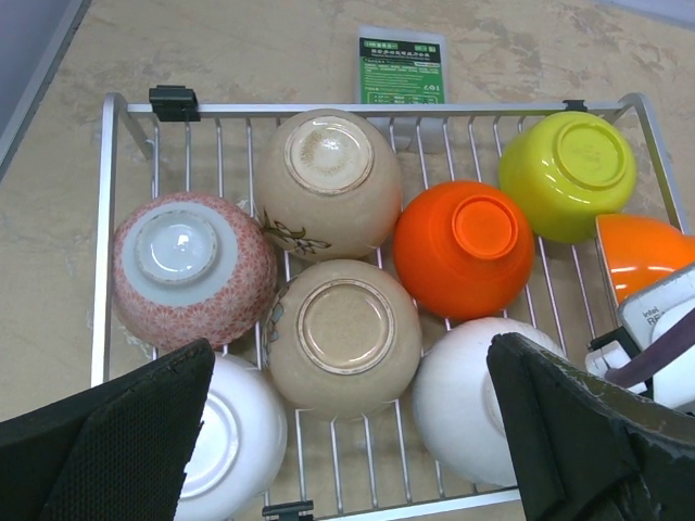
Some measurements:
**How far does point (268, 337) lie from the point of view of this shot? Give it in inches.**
11.6 inches

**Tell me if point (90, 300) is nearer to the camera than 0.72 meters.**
yes

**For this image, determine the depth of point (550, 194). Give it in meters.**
0.344 meters

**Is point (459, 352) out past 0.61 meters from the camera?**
no

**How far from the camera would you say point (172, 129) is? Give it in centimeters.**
42.4 centimeters

